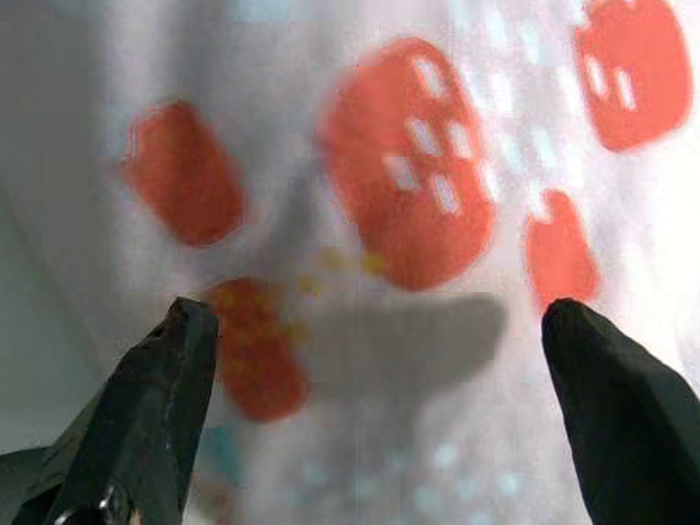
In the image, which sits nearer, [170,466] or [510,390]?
[170,466]

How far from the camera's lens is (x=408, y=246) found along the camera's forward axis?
119 mm

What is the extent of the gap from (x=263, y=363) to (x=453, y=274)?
0.158ft

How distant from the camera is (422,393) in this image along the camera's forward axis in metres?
0.13

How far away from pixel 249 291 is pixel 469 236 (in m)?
0.05

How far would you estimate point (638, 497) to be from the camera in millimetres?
78

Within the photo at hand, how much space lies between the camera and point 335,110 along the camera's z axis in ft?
0.37

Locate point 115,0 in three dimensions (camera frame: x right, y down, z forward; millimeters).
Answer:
(-44, -49, 106)

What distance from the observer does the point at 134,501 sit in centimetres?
6.7

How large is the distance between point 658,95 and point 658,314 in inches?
1.98

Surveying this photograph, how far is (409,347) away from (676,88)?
0.08 meters

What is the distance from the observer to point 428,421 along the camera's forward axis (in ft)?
0.43

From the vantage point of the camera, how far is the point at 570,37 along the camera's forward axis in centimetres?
12.3

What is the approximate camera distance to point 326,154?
4.50 inches

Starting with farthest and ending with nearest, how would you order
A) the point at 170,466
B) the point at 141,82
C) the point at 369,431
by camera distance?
the point at 369,431, the point at 141,82, the point at 170,466

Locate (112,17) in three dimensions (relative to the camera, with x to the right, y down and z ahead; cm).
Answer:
(-4.5, -4.7, 10.7)

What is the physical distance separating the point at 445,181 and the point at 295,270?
3.6cm

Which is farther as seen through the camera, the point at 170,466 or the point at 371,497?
the point at 371,497

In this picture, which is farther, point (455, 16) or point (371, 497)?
point (371, 497)

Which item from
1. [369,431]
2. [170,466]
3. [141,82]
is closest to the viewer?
[170,466]

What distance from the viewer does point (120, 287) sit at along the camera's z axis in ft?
0.42

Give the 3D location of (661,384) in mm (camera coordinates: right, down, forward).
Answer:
(42, 17, 80)

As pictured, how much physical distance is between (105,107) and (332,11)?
1.96 inches
